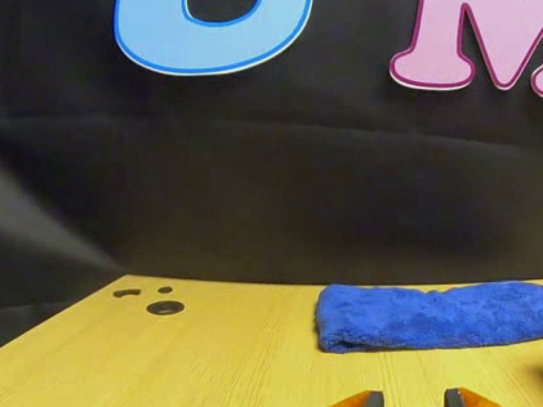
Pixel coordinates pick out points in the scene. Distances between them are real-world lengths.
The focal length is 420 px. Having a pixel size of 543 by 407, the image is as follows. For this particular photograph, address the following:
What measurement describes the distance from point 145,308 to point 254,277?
0.18m

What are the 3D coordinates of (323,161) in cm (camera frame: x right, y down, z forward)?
(7.0, -6.5, 55.9)

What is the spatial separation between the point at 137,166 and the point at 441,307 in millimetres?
478

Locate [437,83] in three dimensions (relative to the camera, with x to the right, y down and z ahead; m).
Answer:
(0.216, -0.189, 0.499)

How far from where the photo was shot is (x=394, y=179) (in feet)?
1.81

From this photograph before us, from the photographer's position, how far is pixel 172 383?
0.35 m

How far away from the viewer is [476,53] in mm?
479

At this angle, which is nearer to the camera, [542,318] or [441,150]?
[542,318]

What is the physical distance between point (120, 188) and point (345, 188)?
0.34 m

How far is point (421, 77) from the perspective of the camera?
1.640 ft

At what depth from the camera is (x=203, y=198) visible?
1.971 ft

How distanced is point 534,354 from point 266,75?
0.51 metres

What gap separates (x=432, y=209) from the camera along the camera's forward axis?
557mm

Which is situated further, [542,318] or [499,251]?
[499,251]

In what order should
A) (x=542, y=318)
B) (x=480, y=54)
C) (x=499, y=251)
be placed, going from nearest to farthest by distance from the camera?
1. (x=542, y=318)
2. (x=480, y=54)
3. (x=499, y=251)

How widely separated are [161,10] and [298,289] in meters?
0.51

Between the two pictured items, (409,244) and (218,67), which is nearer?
(218,67)

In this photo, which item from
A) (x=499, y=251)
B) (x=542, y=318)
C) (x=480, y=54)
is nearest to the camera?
(x=542, y=318)

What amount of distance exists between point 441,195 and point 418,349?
26.4 centimetres

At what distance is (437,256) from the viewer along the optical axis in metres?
0.58

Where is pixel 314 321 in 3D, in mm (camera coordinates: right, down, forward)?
(48, 173, 512)

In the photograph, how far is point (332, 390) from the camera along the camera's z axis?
13.21 inches

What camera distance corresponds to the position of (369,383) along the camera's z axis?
0.34 metres
